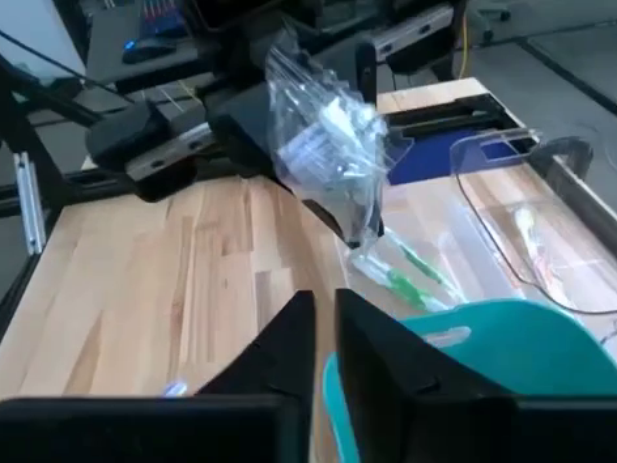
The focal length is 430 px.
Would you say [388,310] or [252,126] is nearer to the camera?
[252,126]

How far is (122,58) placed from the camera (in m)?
0.988

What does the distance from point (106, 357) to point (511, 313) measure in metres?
0.402

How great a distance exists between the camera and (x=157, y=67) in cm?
94.1

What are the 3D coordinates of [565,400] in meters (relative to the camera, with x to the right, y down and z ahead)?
(0.022, 0.014, 0.037)

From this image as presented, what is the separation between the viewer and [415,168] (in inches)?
25.13

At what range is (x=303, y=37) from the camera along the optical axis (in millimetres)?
178

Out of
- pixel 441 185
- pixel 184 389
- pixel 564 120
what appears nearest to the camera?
pixel 184 389

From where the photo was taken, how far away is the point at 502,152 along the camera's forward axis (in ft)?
2.104

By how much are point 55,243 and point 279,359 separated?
2.166 feet

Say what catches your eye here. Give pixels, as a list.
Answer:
- clear tray (543, 242)

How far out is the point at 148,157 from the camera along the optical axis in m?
0.192

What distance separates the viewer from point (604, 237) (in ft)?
1.634

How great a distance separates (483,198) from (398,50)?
417 mm

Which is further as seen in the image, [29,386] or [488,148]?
[488,148]

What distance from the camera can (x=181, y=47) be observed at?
0.985 metres

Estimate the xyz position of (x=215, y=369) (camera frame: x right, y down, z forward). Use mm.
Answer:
(-96, 141, 432)

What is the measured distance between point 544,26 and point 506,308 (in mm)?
3521
